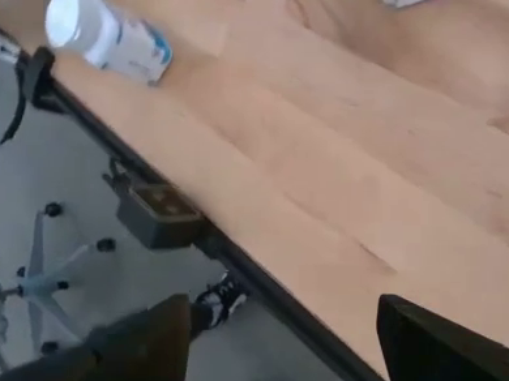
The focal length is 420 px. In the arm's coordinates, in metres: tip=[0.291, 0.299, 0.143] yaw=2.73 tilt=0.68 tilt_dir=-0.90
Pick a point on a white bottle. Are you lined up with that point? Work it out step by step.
White bottle: at (90, 28)
Spot straight below the gripper: (431, 256)
Error right in the picture ≈ -0.207 m
Error up in the picture ≈ 0.152 m
Picture right, in the arm's axes = (cos(yaw), sin(yaw)) = (cos(2.73), sin(2.73)) = (-0.916, 0.400)
Picture up, in the arm's axes = (-sin(yaw), cos(yaw)) = (-0.400, -0.916)
Move = error right × picture right + error up × picture up = -0.207 × (-0.916, 0.400) + 0.152 × (-0.400, -0.916) = (0.129, -0.222) m
Goal = tip + move = (0.291, 0.299) + (0.129, -0.222) = (0.420, 0.077) m
Distance to move = √(0.129² + (-0.222)²) = 0.257 m
Lined up (within 0.02 m)? 0.257 ≥ 0.02, so no
